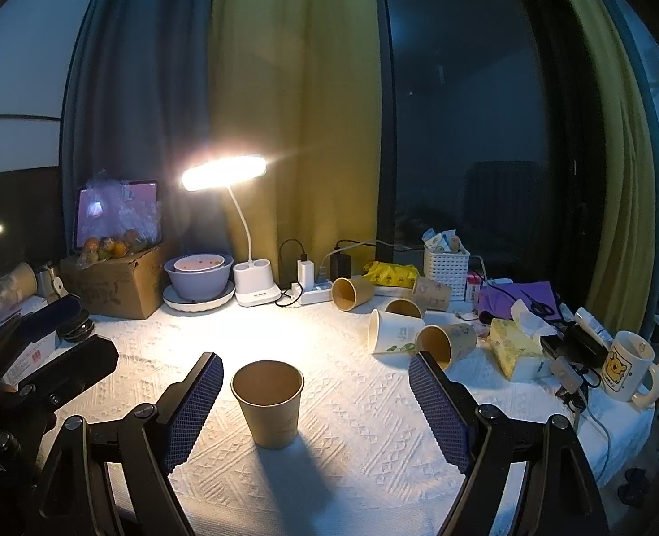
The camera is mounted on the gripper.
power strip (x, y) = (315,292)
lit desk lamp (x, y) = (226,173)
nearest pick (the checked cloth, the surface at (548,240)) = no checked cloth in view
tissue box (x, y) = (517,349)
